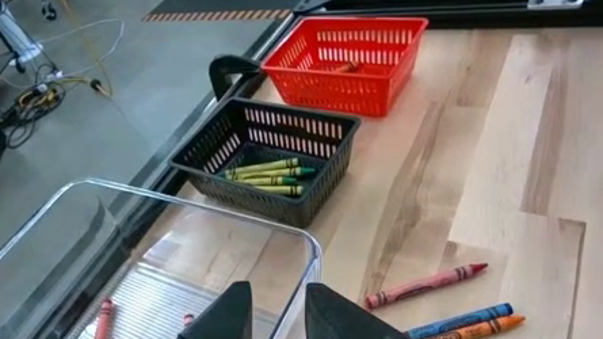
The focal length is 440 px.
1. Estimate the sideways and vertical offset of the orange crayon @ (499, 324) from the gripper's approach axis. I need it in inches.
6.3 inches to the right, 4.1 inches down
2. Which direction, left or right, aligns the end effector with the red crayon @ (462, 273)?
Right
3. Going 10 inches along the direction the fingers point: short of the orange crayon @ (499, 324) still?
No
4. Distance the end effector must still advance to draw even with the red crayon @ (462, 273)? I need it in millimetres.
About 193 millimetres
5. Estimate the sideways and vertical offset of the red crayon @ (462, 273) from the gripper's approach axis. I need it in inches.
6.0 inches to the right, 3.4 inches down
